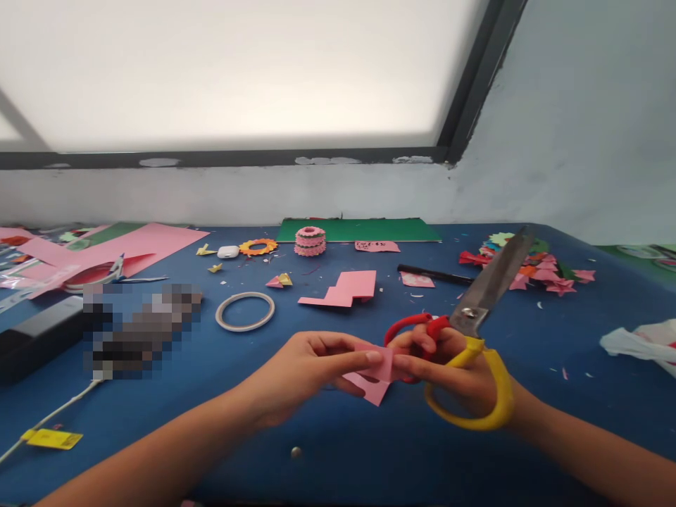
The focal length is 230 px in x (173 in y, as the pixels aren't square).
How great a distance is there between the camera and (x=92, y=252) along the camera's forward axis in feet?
1.521

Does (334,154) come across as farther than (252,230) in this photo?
No

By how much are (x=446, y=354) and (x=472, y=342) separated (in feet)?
0.125

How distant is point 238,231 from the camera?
59.5 cm

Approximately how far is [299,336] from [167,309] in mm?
264

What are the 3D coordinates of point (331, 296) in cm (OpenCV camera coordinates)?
(-1.1, 9.3, 37.4)

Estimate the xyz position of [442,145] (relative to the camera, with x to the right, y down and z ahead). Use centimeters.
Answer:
(24.0, -33.4, 56.5)

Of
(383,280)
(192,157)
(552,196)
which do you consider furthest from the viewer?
(552,196)

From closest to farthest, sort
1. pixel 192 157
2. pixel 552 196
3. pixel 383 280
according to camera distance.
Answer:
pixel 383 280 < pixel 192 157 < pixel 552 196

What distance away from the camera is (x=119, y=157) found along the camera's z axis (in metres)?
0.500

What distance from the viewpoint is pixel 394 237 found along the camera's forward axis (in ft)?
1.879

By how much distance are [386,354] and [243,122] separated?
616 mm

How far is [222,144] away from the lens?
0.499 metres

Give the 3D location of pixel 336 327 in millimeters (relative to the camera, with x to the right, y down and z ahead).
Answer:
(-3, 145, 335)

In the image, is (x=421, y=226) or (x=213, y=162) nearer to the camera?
(x=213, y=162)

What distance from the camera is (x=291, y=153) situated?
0.526m

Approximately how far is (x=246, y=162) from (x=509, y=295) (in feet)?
2.113

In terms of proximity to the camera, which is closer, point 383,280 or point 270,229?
point 383,280

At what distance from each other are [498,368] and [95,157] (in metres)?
0.867

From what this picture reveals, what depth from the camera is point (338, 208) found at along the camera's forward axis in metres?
0.636

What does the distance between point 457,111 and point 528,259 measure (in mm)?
425

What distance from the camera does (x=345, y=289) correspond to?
383mm

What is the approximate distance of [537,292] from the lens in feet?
1.387
